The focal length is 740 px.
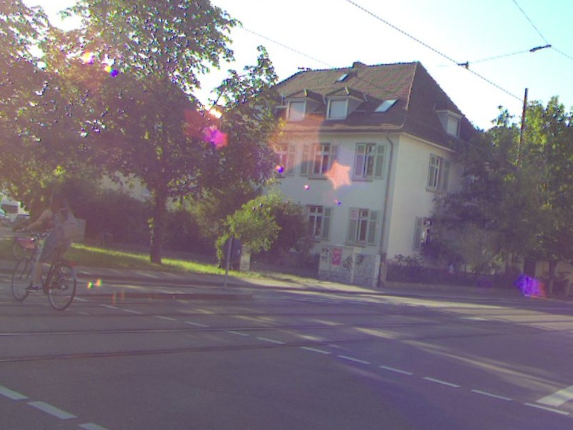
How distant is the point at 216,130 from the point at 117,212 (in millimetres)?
16644

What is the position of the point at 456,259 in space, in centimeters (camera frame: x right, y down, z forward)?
(892, 223, 3782)

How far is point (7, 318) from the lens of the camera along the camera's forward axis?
10762 mm

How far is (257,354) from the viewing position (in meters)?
9.22

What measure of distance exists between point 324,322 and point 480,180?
31374 millimetres

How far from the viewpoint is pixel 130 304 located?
14.3 meters

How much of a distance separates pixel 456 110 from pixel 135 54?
67.3 ft

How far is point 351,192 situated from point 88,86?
630 inches

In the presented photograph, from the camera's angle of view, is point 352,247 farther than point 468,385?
Yes

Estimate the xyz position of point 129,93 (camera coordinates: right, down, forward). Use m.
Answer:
(-4.97, -3.77, 25.13)

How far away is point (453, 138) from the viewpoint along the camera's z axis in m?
41.9

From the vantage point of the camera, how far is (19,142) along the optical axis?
2647cm

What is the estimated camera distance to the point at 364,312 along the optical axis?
18136mm

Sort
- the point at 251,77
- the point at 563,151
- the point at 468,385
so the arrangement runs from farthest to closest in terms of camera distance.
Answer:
the point at 563,151
the point at 251,77
the point at 468,385

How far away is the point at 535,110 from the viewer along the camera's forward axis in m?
47.9

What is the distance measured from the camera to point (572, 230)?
42.6m

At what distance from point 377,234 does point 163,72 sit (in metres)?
15.0

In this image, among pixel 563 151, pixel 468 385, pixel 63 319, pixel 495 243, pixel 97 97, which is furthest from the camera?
pixel 563 151

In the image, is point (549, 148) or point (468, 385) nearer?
point (468, 385)

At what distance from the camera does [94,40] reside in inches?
1091

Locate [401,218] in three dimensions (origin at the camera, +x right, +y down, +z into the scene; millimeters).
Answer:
(6039, 179, 37884)

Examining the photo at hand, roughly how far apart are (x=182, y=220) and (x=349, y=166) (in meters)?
9.97

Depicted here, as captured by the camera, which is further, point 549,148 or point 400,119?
point 549,148
